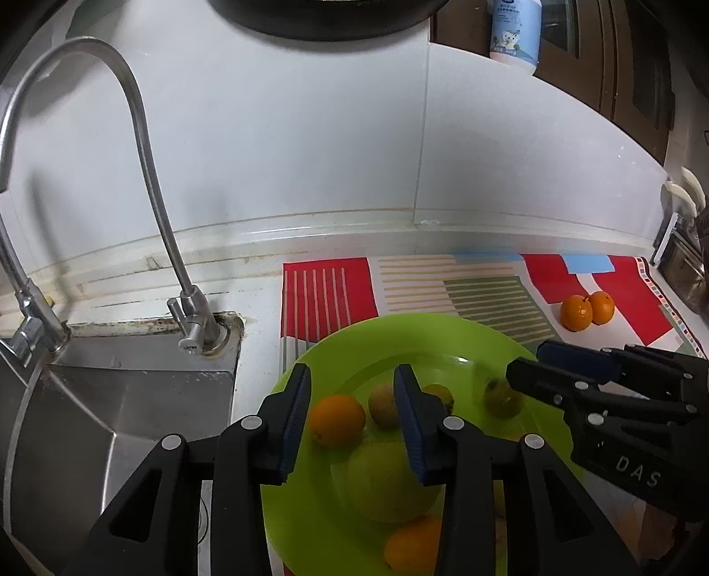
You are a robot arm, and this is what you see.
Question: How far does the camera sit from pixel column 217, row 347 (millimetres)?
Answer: 230

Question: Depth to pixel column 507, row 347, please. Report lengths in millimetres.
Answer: 194

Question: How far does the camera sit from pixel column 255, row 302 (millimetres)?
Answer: 260

